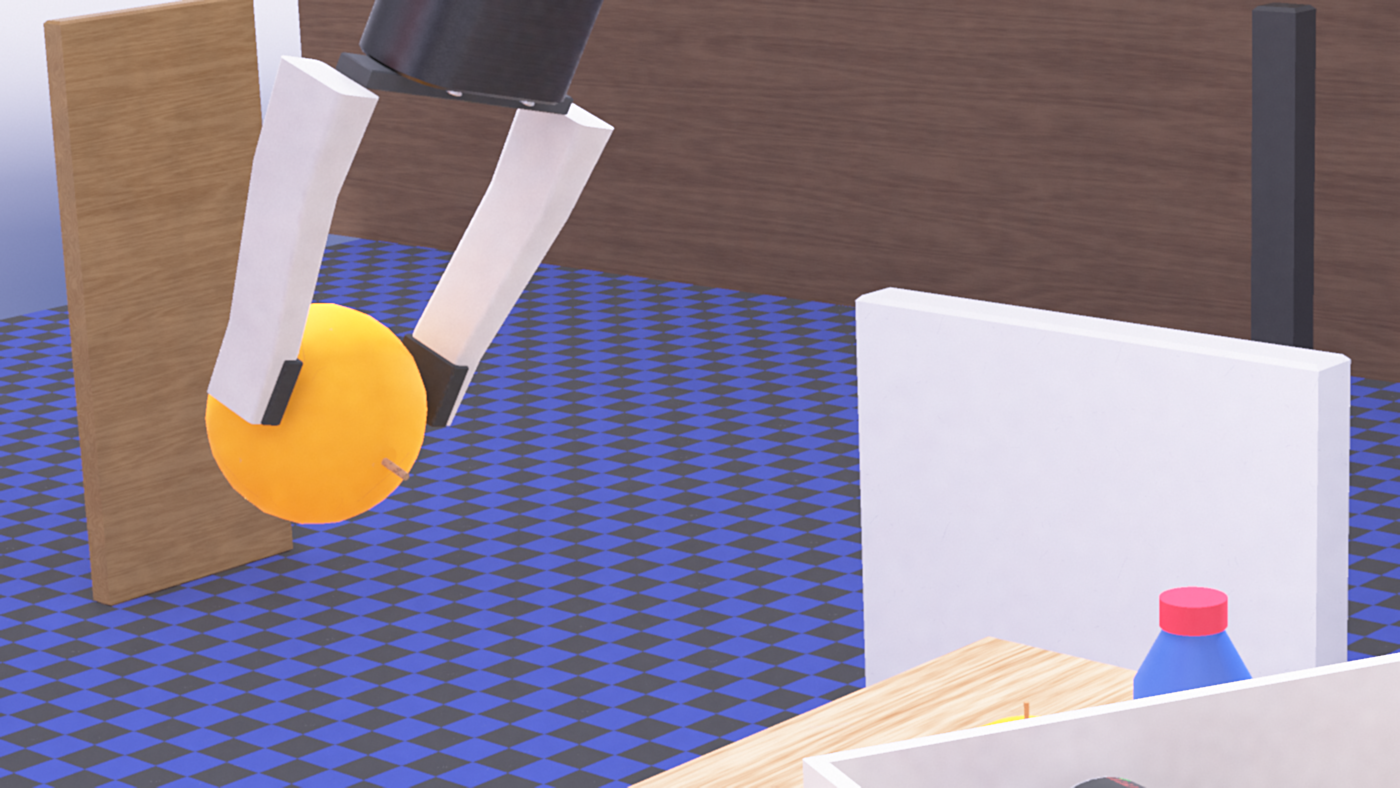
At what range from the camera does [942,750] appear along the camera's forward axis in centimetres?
126.5

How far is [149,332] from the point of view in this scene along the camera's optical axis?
4.229 m

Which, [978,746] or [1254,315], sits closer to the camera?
[978,746]

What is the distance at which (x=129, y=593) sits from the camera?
167.90 inches

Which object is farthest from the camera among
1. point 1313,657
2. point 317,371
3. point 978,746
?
point 1313,657

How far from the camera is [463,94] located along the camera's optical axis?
3.155ft

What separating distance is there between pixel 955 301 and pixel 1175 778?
4.325ft

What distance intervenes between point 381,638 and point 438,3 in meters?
3.194

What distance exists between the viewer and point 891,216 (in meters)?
5.752

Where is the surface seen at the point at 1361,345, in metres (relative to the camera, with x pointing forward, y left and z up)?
(5.184, -1.072, 0.079)

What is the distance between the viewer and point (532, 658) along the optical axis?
3.976 meters

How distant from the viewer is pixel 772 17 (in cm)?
583.3

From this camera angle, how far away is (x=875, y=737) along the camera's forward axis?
161.6cm

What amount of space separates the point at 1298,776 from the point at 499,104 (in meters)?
0.533

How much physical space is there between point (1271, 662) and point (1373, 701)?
1.107 metres

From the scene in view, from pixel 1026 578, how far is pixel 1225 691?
1.271 meters

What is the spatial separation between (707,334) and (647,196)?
0.532 m

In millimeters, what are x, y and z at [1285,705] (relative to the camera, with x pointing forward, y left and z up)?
(1321, -242, -129)

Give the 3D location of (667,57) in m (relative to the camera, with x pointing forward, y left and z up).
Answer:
(6.018, 0.061, 0.633)

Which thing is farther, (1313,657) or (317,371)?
(1313,657)

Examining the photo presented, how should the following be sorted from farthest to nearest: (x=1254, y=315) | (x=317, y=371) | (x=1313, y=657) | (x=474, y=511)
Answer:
(x=474, y=511) > (x=1254, y=315) > (x=1313, y=657) > (x=317, y=371)

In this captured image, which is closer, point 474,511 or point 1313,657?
point 1313,657

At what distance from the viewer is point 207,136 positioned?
167.56 inches
